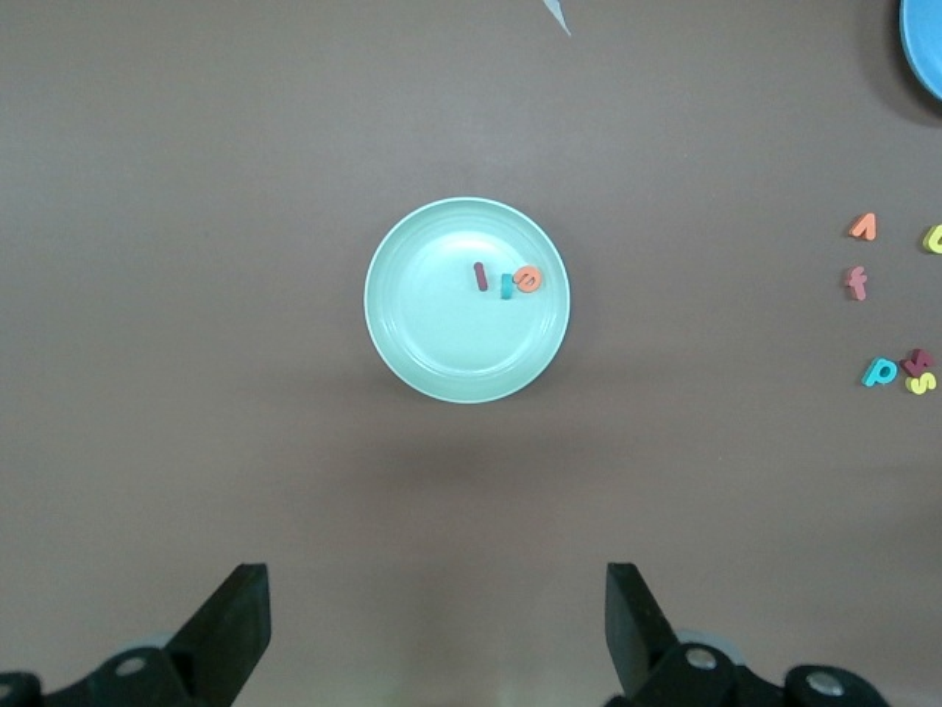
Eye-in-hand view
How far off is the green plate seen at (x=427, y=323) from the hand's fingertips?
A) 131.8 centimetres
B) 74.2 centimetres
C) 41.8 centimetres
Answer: C)
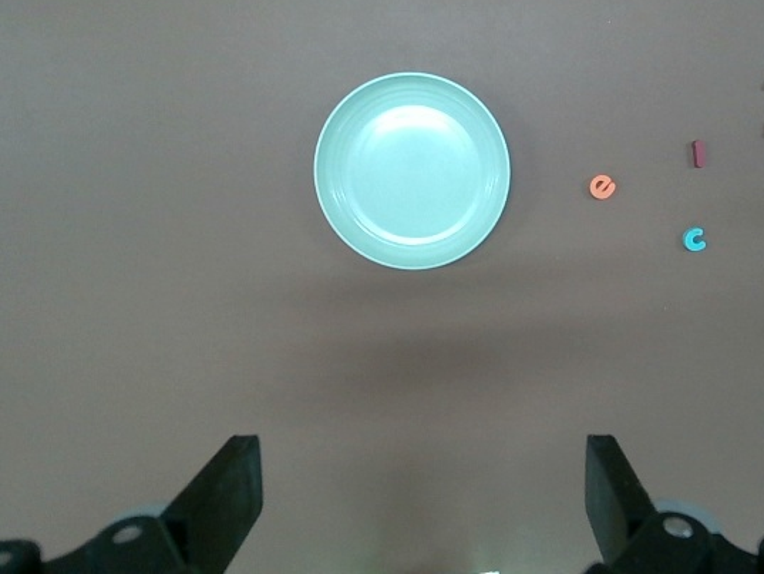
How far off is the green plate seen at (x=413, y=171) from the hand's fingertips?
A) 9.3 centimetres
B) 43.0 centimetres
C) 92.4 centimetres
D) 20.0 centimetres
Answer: B)
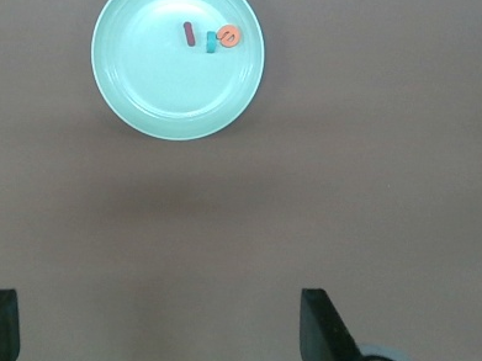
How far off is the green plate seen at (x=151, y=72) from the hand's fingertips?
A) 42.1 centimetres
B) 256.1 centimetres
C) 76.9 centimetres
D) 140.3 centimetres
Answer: A)
